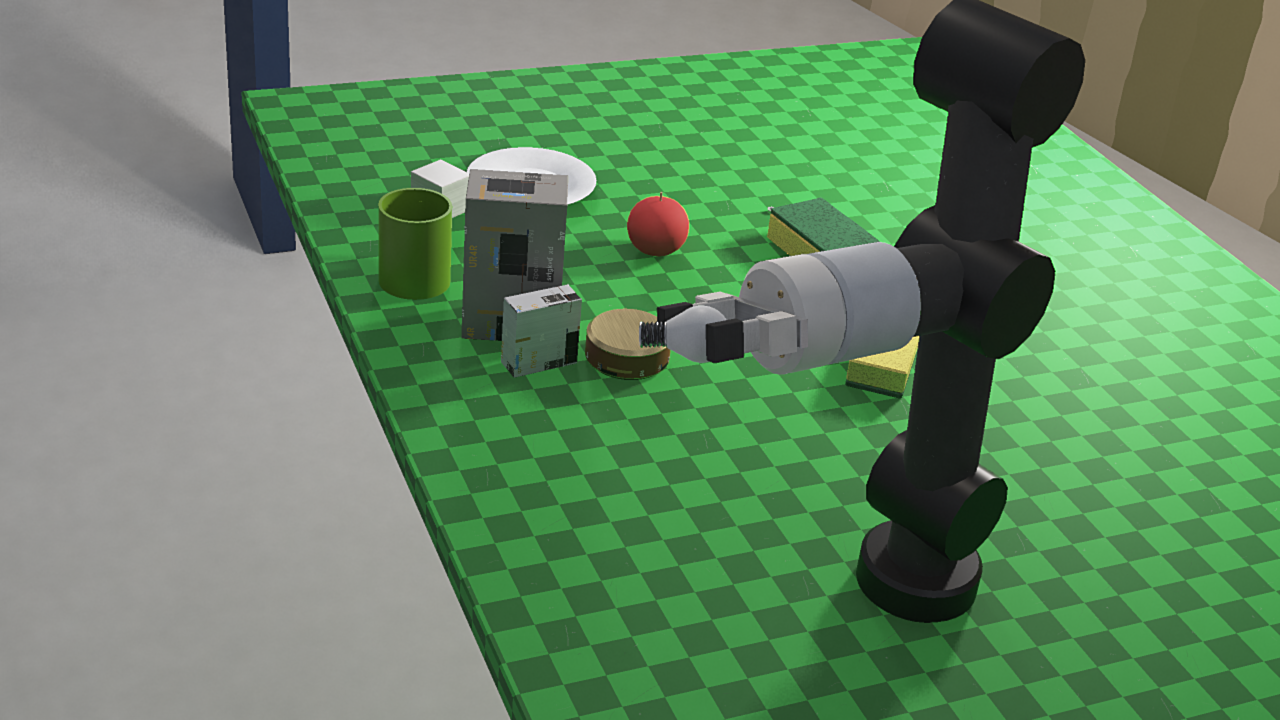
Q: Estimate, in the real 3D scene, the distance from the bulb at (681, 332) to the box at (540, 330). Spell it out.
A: sixty-one centimetres
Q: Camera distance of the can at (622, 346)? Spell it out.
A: one hundred sixty-four centimetres
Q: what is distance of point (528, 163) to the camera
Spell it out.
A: two hundred one centimetres
